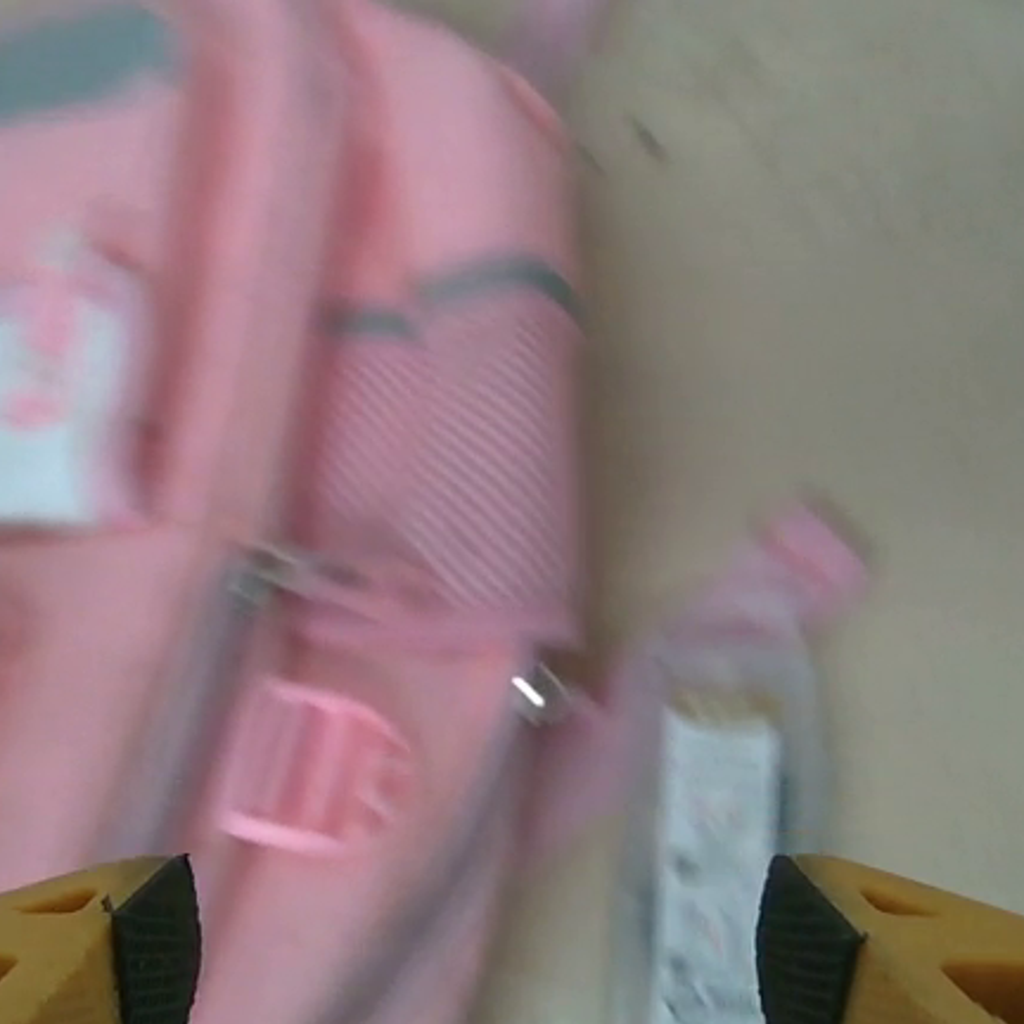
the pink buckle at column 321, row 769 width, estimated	1.5 inches
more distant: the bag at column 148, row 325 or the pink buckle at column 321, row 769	The bag
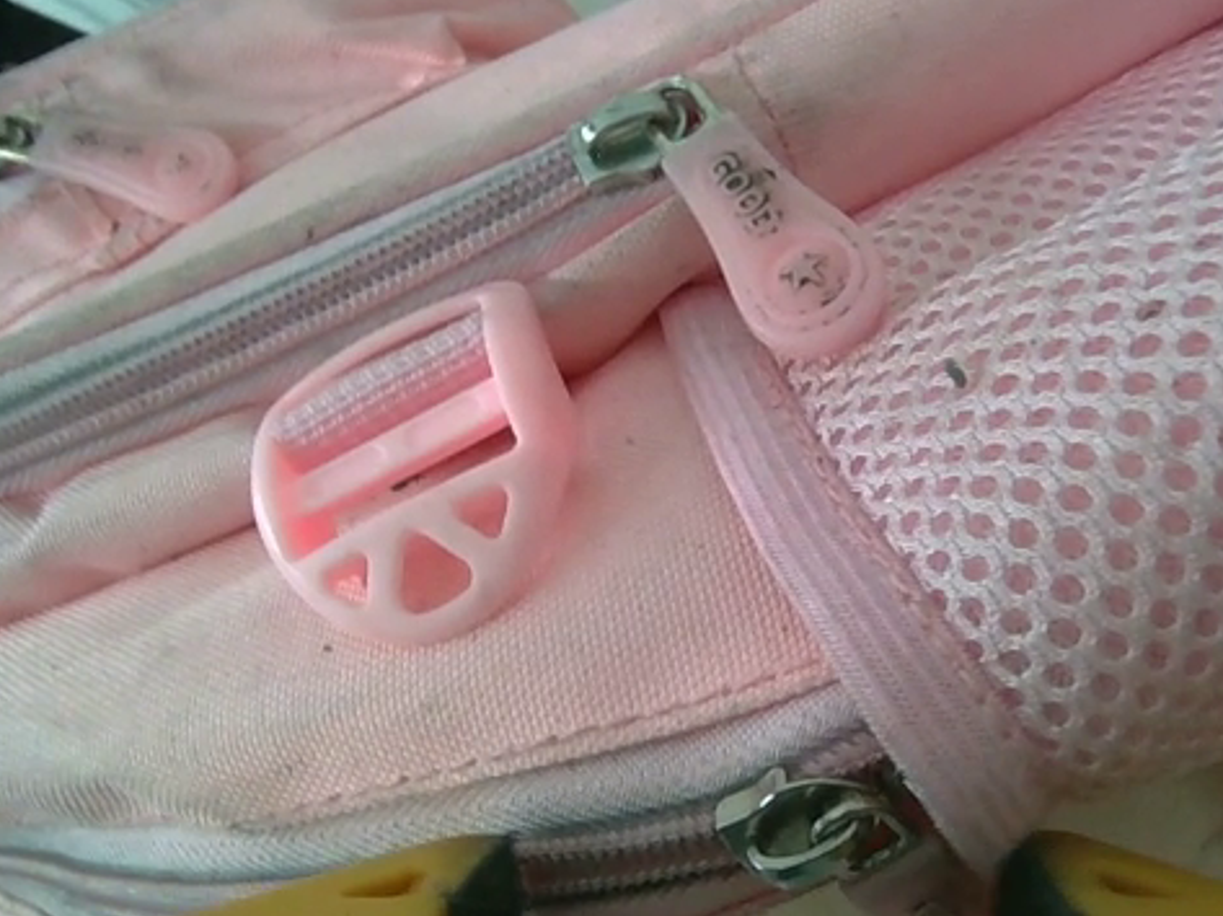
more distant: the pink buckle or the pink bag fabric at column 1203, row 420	The pink buckle
